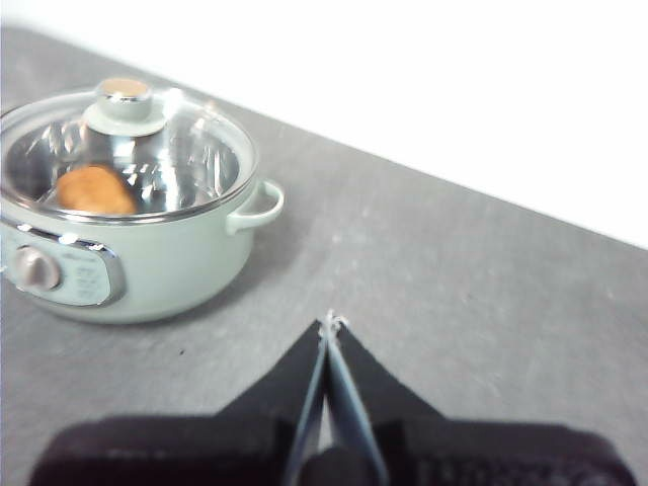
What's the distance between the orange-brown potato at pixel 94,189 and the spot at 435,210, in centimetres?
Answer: 46.9
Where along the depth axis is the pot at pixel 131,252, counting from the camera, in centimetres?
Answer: 36.7
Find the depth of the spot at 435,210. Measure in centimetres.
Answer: 70.0
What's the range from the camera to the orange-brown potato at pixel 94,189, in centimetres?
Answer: 42.2
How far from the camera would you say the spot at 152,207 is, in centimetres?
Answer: 49.7
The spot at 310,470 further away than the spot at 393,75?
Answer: no
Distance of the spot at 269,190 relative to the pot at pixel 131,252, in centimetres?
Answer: 14.1
